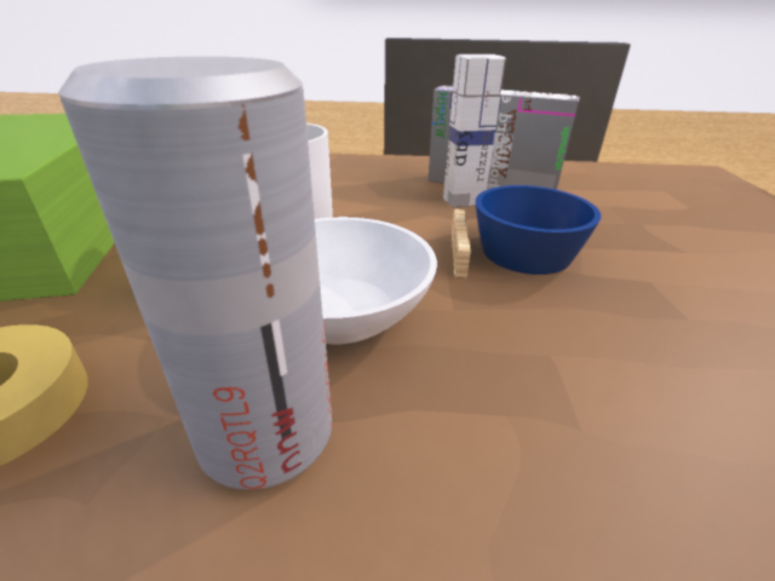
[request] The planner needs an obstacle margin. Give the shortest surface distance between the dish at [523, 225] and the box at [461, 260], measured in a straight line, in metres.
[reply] approximately 0.008 m
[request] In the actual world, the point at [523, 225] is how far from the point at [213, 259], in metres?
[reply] approximately 0.273 m
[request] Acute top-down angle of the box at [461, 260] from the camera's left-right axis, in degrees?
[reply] approximately 85 deg
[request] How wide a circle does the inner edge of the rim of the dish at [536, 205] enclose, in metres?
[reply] approximately 0.074 m
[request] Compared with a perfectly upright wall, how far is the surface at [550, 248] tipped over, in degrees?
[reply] approximately 15 deg
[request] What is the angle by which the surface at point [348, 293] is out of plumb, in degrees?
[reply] approximately 90 deg
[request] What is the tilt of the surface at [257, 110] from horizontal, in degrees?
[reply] approximately 90 deg
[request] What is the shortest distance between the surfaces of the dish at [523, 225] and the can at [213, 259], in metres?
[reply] approximately 0.151 m
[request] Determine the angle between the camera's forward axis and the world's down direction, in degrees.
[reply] approximately 57 deg
